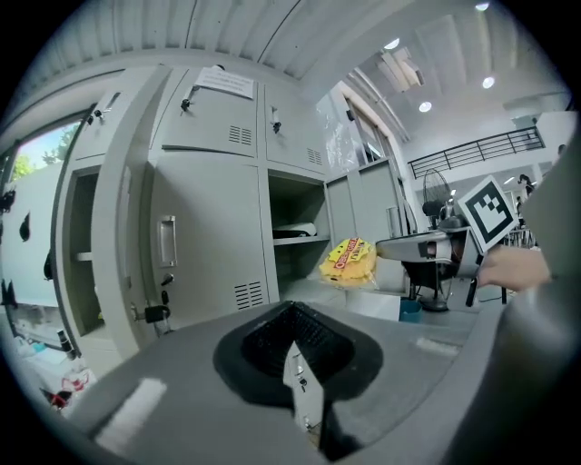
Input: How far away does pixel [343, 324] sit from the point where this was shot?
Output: 6.7 centimeters
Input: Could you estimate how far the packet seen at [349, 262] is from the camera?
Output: 18.1 centimeters
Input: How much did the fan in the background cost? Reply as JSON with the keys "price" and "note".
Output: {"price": null, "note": "The photo doesn't show what the fan cost, so I can't tell."}
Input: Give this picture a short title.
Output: Workspace with metal lockers
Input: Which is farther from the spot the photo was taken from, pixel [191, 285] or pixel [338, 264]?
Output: pixel [191, 285]
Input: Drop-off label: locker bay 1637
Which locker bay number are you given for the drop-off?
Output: Locker bay 1637
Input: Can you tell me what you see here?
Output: A wide-angle view shows a gripper holding a yellow packet with red lettering in front of pale metal lockers, with a black fan, a chair and a railing farther back in a bright room.
